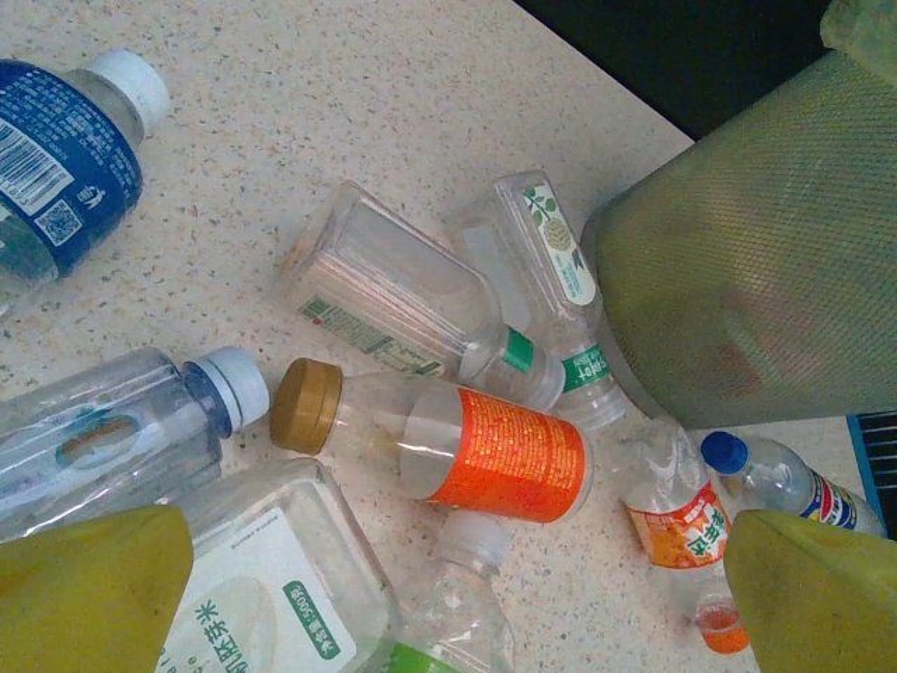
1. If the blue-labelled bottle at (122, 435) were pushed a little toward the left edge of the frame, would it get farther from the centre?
Yes.
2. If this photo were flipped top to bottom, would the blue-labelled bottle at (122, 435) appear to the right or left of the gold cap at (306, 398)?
Left.
